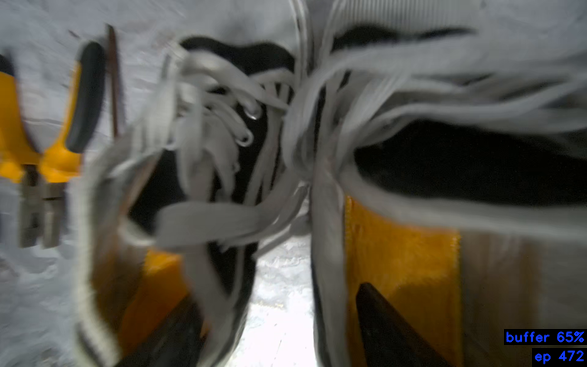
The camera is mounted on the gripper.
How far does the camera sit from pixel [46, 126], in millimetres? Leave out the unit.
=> 182
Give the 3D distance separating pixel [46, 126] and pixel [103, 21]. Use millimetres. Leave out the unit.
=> 100
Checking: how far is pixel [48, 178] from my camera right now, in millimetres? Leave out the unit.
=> 161
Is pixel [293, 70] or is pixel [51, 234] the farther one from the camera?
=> pixel [51, 234]
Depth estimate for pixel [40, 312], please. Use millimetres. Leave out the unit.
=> 180
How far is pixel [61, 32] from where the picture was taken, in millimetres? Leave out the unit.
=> 181
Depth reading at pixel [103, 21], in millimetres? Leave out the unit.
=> 176
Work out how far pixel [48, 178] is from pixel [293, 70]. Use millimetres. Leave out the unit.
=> 205
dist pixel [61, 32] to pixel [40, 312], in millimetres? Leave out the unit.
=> 231
